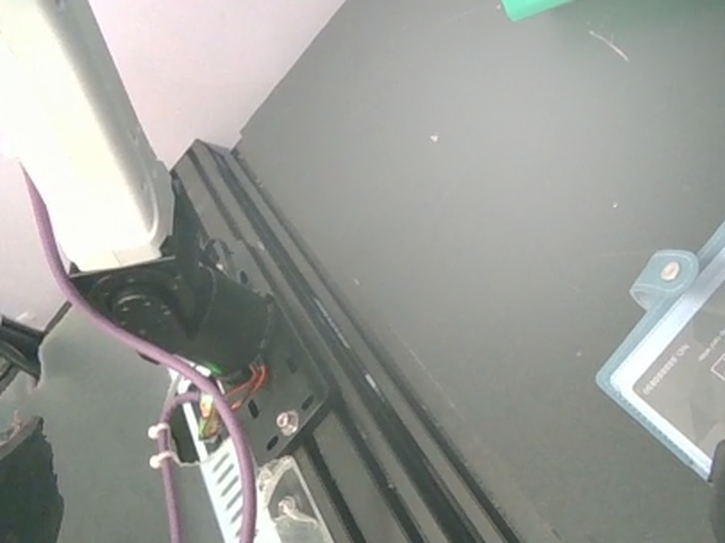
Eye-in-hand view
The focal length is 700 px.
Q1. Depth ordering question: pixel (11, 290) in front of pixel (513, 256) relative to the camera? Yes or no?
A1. No

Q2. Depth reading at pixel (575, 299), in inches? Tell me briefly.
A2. Maybe 14.1 inches.

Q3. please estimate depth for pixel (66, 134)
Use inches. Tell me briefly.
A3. Maybe 12.9 inches.

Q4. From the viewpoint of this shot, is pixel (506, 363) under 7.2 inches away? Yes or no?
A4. No

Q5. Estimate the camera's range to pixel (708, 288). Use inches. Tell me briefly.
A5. About 11.9 inches from the camera.

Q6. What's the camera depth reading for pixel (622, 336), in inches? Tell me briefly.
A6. Looks like 13.1 inches.

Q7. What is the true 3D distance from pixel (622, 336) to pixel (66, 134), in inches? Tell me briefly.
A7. 11.0 inches

